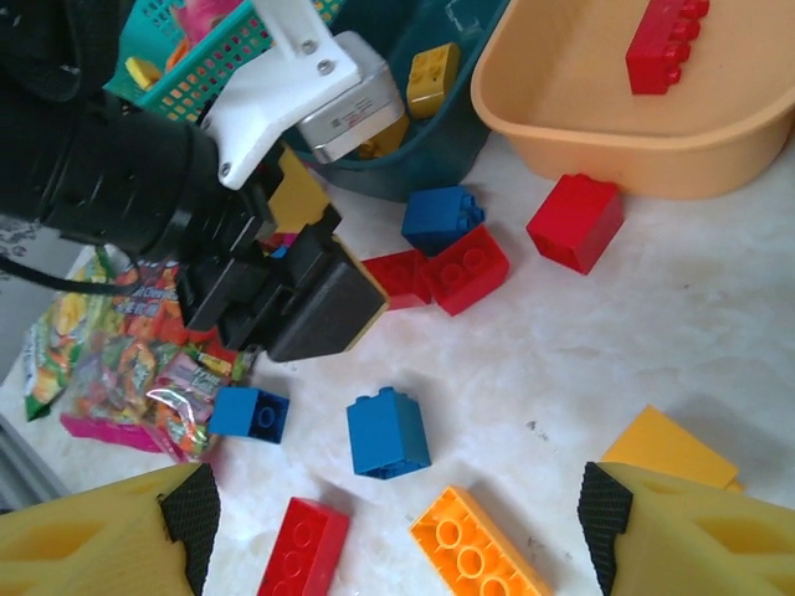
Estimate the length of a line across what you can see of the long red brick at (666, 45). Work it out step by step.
Physical size ≈ 3.4 cm
Edge pixels: (636, 32), (689, 55)
Size in the image = √((689 - 636)² + (55 - 32)²) = 58 px
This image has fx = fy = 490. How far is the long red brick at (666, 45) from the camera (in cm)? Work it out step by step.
Distance from the camera = focal length · physical size / size in the image = 490 · 3.4 / 58 = 28.7 cm
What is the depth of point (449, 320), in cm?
30.5
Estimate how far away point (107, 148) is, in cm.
16.7
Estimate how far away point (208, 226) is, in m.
0.197
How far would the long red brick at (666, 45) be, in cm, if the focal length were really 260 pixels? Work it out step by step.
Distance from the camera = focal length · physical size / size in the image = 260 · 3.4 / 58 = 15.2 cm
